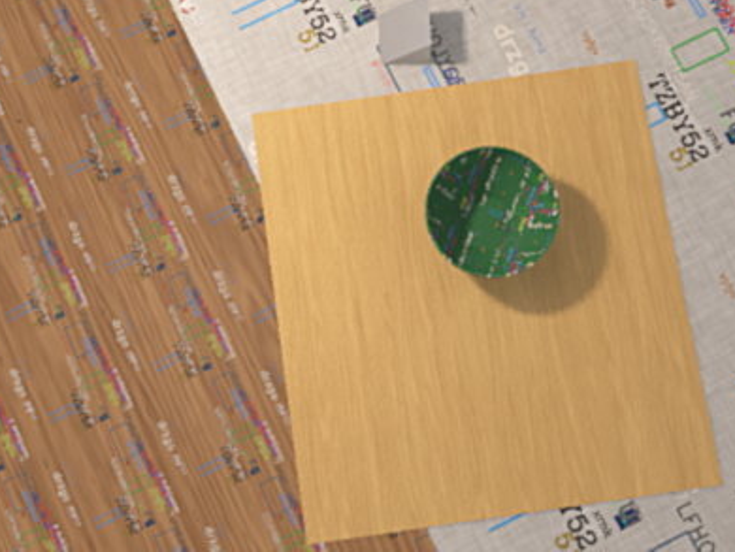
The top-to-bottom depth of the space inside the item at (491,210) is 2 inches.
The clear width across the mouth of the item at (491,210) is 5 inches.
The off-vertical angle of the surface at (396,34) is 42 deg.
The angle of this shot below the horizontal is 81 deg.
